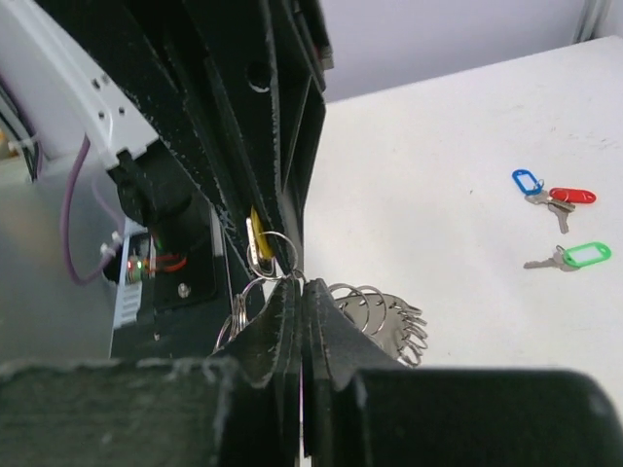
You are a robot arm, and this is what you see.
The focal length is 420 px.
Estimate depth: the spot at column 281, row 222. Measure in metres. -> Relative to the camera, the spot at column 281, row 222 sits at a depth of 0.156 m.
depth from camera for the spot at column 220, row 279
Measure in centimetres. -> Measured from the camera, the spot at column 220, row 279 is 47.1 cm away.
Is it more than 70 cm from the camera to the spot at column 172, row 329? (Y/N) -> N.
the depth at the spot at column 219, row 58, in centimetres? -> The spot at column 219, row 58 is at a depth of 12.1 cm.
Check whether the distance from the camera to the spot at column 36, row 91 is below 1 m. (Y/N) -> Y.
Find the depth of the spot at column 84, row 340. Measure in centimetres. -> The spot at column 84, row 340 is at a depth of 43.9 cm.
